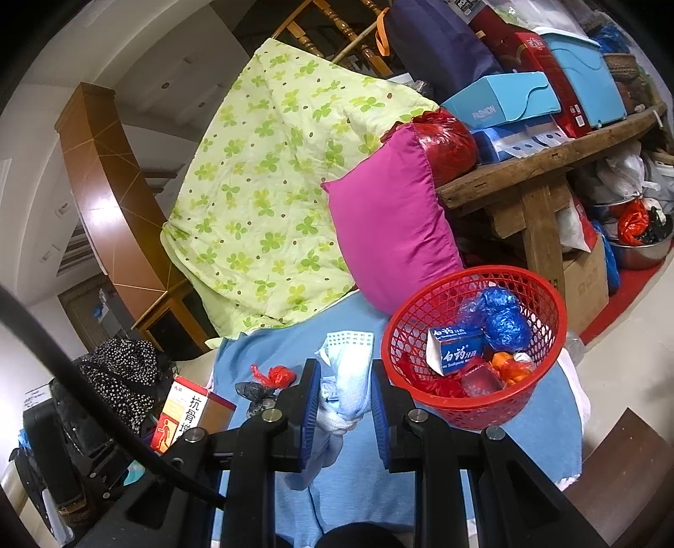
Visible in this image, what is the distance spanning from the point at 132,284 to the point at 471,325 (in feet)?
5.14

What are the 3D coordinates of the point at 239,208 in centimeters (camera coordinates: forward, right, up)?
(117.4, -51.0, 44.5)

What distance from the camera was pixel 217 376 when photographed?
35.33 inches

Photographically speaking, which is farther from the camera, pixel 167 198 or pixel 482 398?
pixel 167 198

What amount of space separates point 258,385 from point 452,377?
41.1 cm

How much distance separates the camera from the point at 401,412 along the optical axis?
0.281 feet

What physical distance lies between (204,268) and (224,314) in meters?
0.28

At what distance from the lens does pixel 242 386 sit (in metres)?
0.55

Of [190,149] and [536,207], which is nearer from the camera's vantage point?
[536,207]

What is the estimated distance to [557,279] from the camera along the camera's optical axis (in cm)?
48.9

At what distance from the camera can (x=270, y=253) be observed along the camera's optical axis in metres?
1.22

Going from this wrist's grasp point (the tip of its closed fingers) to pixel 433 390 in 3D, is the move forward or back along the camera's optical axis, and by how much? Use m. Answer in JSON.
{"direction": "forward", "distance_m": 0.199}

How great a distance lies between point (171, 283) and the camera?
3.867 ft

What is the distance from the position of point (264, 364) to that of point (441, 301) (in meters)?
0.66

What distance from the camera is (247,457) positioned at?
0.06 metres

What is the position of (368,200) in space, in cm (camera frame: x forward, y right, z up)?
(45.2, 5.0, 17.8)

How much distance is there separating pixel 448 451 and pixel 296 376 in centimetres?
63.0

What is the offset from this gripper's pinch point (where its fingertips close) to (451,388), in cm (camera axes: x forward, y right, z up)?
(20.4, 15.7, -9.5)

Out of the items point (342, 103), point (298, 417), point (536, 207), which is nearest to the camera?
point (298, 417)

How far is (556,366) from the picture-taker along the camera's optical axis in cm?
28.4

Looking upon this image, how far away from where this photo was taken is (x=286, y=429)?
0.08 metres

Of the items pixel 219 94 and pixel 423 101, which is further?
pixel 219 94

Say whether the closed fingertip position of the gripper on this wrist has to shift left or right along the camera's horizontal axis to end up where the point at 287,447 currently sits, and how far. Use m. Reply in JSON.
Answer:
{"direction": "left", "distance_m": 0.018}

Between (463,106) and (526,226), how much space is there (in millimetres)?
325

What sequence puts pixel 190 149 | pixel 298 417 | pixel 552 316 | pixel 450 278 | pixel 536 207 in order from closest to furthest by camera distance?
pixel 298 417, pixel 552 316, pixel 450 278, pixel 536 207, pixel 190 149

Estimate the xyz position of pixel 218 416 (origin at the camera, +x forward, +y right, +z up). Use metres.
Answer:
(0.200, -0.113, -0.109)

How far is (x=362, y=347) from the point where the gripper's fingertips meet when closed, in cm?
1.6
